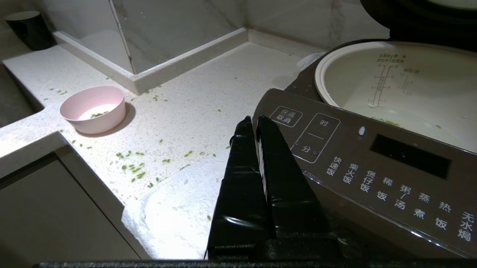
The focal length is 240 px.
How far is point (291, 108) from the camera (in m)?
0.196
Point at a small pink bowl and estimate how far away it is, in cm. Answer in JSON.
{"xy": [98, 99], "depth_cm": 52.9}
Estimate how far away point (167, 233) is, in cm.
32.3
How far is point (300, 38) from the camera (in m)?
0.685
